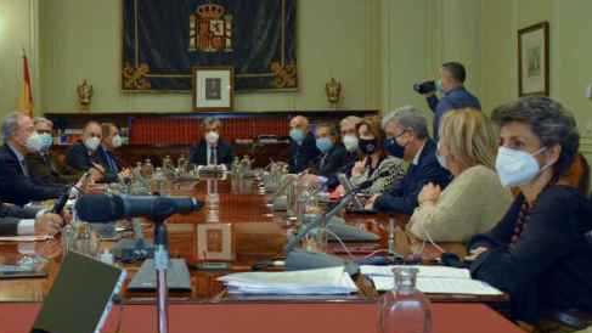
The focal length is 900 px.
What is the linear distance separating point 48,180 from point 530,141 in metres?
5.13

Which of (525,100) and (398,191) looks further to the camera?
(398,191)

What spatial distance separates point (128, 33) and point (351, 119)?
3.66m

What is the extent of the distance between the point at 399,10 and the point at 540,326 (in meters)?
7.85

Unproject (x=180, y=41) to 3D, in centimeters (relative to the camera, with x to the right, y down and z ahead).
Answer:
(-142, -153, 1098)

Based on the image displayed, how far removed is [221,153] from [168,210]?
8.75 metres

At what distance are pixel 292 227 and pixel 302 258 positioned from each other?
3.25 ft

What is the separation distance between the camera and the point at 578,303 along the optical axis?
2671mm

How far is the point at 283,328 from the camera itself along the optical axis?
1762 millimetres

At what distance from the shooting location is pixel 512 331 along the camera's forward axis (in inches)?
69.5

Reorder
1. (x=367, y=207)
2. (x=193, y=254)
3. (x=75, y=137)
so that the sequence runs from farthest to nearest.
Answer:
(x=75, y=137), (x=367, y=207), (x=193, y=254)

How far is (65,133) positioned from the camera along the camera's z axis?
1048 cm

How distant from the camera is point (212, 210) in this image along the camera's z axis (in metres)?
4.20

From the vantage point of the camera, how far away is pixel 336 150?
833 cm

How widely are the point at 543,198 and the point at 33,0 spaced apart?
8445 millimetres

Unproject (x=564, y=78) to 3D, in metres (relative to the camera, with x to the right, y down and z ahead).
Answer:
(2.16, -0.71, 7.52)

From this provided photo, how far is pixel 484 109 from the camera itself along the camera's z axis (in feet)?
31.5

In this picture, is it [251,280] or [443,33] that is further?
[443,33]

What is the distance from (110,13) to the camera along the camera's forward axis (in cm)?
1092

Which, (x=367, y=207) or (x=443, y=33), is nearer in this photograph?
(x=367, y=207)

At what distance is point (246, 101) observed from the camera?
1119cm

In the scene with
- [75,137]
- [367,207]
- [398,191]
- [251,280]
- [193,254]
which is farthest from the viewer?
[75,137]

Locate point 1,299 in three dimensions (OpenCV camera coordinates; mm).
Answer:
(-677, 307, 2024)
